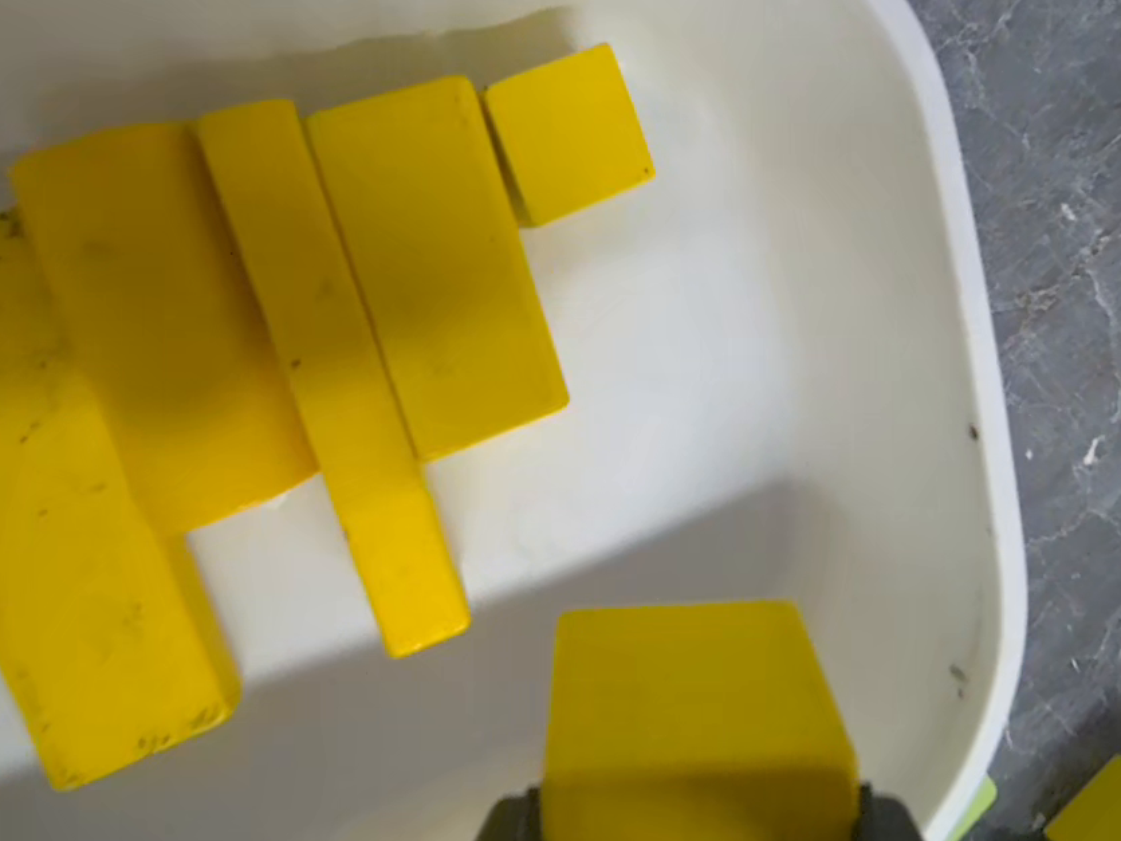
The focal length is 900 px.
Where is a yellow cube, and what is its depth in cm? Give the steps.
Pixel: (693, 706)
Edge pixels: (545, 828), (858, 805)
Apparent size = √((858 − 545)² + (828 − 805)²) = 314 px
Actual size ≈ 3.0 cm
Depth = focal length × actual size ÷ apparent size = 900 × 3.0 ÷ 314 = 8.6 cm
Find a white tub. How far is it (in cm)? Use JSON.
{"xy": [924, 122], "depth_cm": 14.2}
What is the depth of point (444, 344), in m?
0.15
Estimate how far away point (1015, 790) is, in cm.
23.7
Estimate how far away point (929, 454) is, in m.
0.17
